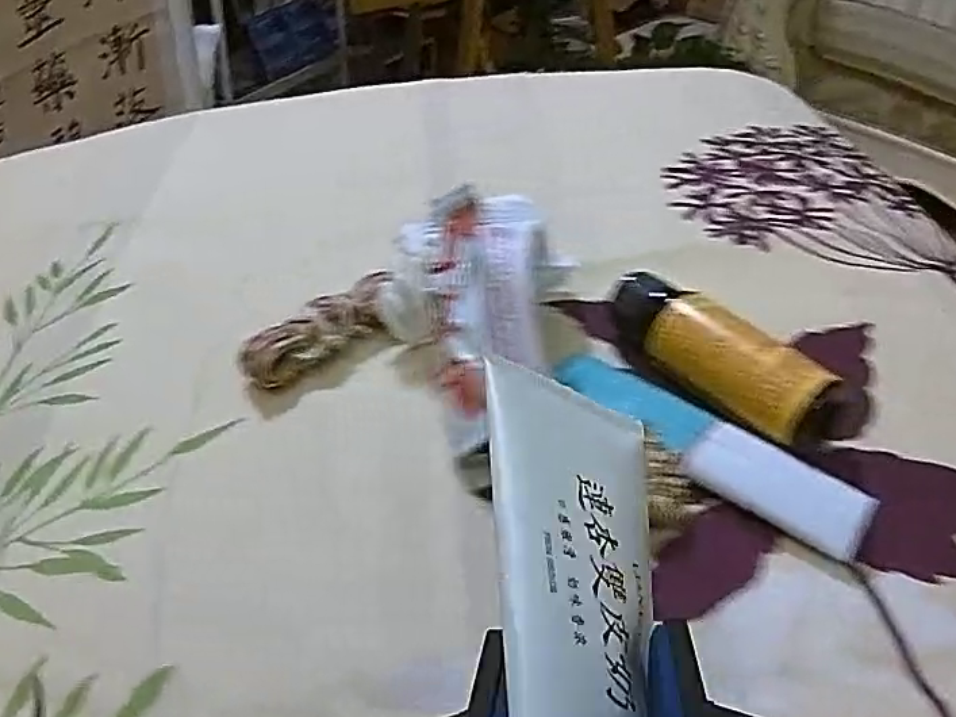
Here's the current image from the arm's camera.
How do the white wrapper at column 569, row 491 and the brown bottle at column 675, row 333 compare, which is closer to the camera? The white wrapper, by the look of it.
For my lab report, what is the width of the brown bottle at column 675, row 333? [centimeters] 2.4 cm or so.
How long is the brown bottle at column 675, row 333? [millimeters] It's 74 mm long.
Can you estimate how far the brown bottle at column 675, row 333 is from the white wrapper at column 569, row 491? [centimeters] Estimated: 9.8 cm.
